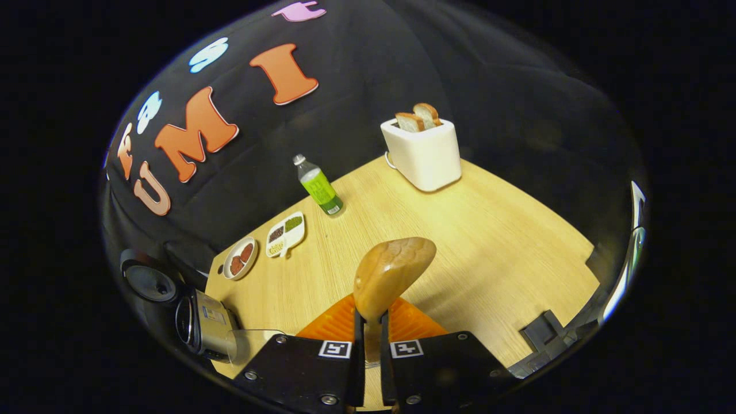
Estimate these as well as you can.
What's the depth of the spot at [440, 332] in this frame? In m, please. Somewhere near 0.077 metres.
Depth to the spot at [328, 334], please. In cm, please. 7.7 centimetres, roughly.
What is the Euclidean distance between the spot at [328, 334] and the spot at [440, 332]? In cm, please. Straight line: 6.3 centimetres.
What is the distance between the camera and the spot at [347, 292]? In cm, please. I'd estimate 31.5 centimetres.
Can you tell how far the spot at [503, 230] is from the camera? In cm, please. Estimated at 26.6 centimetres.
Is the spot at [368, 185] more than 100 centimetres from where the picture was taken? No
